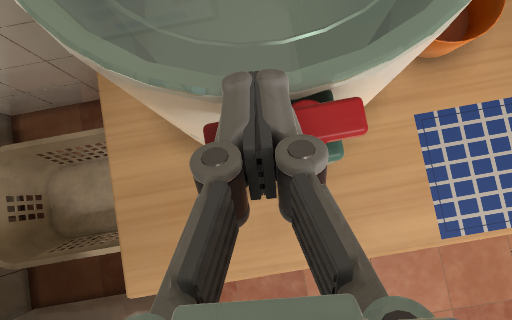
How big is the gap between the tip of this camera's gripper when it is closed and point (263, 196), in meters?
0.395

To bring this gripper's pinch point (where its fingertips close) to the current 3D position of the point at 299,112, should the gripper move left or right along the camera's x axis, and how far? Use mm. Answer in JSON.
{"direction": "right", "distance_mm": 19}

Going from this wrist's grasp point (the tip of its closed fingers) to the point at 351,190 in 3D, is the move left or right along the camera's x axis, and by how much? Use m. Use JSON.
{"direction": "right", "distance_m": 0.136}

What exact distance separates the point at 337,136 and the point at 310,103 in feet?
0.064

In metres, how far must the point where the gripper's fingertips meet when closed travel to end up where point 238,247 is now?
0.410

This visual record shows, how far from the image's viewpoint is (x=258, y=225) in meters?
0.521

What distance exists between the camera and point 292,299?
2.47 inches

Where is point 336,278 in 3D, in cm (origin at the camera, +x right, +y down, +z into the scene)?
(1.7, 2.5, 7.8)

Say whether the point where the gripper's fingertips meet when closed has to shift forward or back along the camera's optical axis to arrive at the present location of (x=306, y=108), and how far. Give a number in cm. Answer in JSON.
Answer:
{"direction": "forward", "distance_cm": 3.0}

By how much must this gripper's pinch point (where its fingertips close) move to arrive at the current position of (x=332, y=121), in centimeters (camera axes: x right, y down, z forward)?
(3.4, -0.2, 2.8)

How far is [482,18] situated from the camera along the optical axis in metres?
0.490

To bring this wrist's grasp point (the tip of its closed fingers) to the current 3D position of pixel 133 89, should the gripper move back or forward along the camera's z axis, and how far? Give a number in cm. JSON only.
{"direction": "forward", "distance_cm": 8.5}

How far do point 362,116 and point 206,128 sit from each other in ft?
0.233

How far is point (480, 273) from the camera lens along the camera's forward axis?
1.310m

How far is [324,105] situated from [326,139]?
15mm

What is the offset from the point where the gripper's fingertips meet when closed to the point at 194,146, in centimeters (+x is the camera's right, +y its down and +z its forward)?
(-9.1, -0.4, 40.0)

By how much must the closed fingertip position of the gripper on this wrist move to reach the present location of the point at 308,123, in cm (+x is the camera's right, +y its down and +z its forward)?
(2.3, -0.1, 2.9)

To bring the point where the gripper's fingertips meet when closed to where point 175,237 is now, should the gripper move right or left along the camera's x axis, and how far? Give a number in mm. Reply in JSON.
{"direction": "left", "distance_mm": 117}

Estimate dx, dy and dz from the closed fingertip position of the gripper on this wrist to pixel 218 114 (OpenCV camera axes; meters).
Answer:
(-0.023, -0.012, 0.085)

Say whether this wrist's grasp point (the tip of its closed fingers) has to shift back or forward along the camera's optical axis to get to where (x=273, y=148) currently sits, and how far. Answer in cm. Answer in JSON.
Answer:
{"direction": "back", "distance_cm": 1.8}
